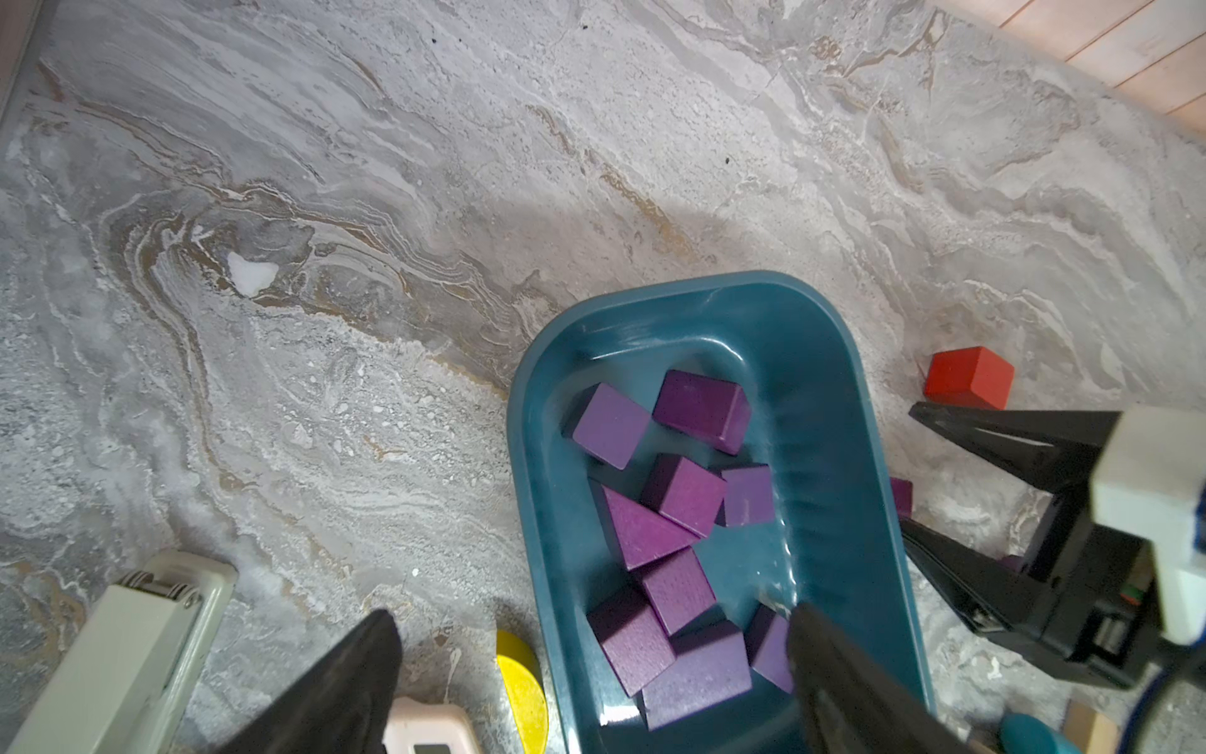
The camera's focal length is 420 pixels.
Roughly how long would you say the purple oblong brick located at 701,406 is?
Answer: Somewhere around 0.050 meters.
Along the viewing direction, how far away is the purple oblong brick located at 701,406?
Answer: 0.228 meters or so.
